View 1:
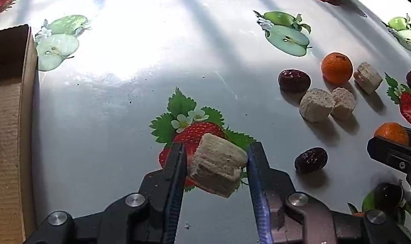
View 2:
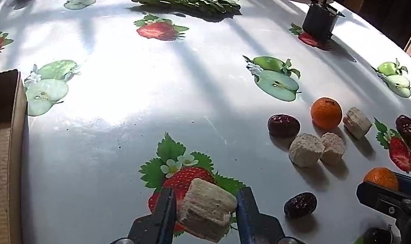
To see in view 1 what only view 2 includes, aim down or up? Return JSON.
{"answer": "up"}
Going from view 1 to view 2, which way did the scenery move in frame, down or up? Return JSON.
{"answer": "down"}
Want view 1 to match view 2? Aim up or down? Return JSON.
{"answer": "up"}
